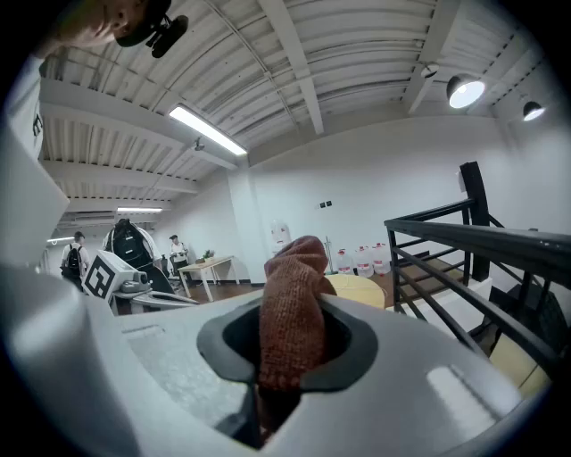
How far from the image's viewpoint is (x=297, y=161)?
7.744 ft

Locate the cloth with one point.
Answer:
(289, 307)

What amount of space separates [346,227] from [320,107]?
81.72 inches

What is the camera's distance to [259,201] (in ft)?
8.698

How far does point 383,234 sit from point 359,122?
2002 millimetres

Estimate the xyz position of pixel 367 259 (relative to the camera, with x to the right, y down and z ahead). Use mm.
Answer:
(1251, 553, 1963)

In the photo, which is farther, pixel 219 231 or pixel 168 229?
pixel 168 229

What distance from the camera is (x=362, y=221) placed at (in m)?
2.091

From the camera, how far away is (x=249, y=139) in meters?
2.272

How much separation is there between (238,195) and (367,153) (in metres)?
2.531

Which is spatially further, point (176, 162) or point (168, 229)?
point (168, 229)

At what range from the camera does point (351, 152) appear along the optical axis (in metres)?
2.048

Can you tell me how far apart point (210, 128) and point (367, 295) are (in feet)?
6.425

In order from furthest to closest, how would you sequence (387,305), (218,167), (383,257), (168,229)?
(168,229) > (218,167) > (383,257) > (387,305)

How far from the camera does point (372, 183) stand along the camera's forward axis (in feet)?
6.522

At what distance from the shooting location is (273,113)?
69.83 inches

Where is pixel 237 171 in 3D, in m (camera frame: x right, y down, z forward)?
(-1.079, -1.114, 2.613)

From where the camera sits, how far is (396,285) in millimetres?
888
